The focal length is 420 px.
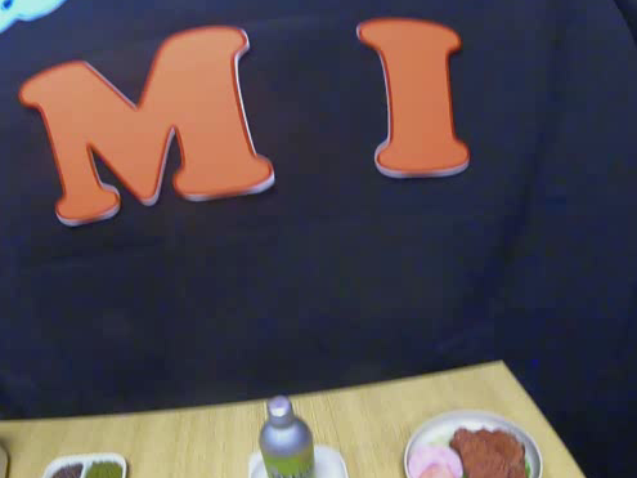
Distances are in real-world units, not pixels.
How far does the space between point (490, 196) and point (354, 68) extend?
282 mm

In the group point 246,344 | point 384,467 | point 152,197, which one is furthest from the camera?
point 246,344

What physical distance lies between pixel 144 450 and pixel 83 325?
0.286m

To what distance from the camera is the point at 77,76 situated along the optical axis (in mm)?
484

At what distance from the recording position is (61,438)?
568 millimetres

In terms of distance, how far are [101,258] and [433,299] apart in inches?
21.35

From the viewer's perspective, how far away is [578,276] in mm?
655

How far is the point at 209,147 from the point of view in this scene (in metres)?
0.551

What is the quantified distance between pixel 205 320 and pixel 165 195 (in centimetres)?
25.0

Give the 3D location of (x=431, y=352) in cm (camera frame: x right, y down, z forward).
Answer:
(21.2, 22.4, 72.5)

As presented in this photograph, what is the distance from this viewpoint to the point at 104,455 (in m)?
0.515

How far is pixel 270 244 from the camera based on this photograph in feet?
2.033

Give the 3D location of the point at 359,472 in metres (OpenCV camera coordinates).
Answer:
(0.066, 0.343, 0.473)

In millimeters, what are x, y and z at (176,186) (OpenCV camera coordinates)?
(-193, -92, 571)

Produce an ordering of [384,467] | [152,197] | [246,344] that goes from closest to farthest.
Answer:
[384,467] < [152,197] < [246,344]

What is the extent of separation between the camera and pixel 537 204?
61.1cm

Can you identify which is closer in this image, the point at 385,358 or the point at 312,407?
the point at 312,407

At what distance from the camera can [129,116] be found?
520 millimetres

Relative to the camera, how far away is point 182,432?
58.6 cm

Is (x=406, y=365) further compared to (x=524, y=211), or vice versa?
(x=406, y=365)

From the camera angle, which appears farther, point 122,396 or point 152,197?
point 122,396

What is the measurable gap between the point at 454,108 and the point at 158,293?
0.554 metres

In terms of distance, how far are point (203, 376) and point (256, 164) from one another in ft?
1.510
